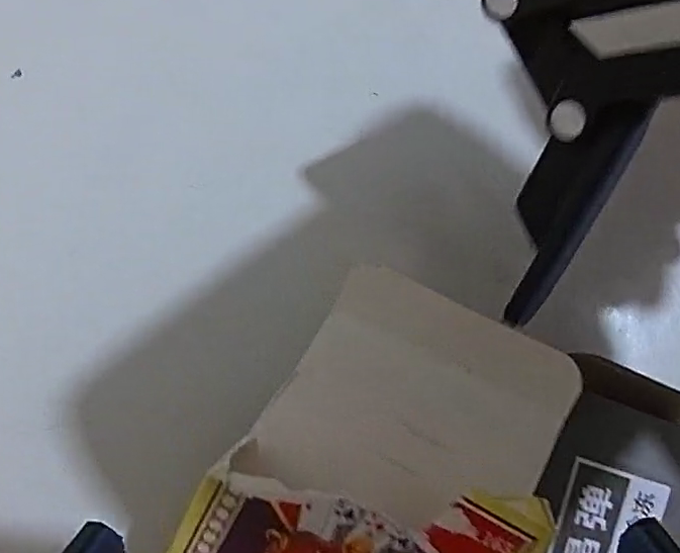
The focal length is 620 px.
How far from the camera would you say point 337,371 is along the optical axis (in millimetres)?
138

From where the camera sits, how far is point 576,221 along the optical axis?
119 mm

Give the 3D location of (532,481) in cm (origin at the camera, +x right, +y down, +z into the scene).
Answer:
(4.1, 4.3, 12.3)

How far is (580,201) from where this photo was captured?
0.117 m

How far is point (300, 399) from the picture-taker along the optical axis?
0.434ft

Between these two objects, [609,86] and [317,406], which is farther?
[317,406]

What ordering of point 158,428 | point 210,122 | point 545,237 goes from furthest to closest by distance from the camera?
point 210,122, point 158,428, point 545,237

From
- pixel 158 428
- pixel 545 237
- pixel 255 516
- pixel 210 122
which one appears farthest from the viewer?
pixel 210 122

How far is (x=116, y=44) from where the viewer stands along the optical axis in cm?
17.7

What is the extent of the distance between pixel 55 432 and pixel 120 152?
0.078 meters

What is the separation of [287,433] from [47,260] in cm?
8.4

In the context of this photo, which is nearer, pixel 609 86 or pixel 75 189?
pixel 609 86

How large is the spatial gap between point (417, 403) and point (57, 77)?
0.144 metres

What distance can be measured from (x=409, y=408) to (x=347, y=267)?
0.046m

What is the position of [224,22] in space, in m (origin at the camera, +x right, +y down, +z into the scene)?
(-0.036, -0.081, 0.182)

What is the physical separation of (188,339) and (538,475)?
9.1 centimetres

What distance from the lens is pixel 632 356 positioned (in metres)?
0.164

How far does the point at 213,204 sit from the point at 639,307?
0.126 meters

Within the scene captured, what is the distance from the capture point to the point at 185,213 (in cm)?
16.3

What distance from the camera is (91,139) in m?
0.167

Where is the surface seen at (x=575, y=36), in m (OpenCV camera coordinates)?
(0.044, -0.047, 0.108)

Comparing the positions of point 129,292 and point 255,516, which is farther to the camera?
point 129,292

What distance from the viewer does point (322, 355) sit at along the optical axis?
5.53 inches
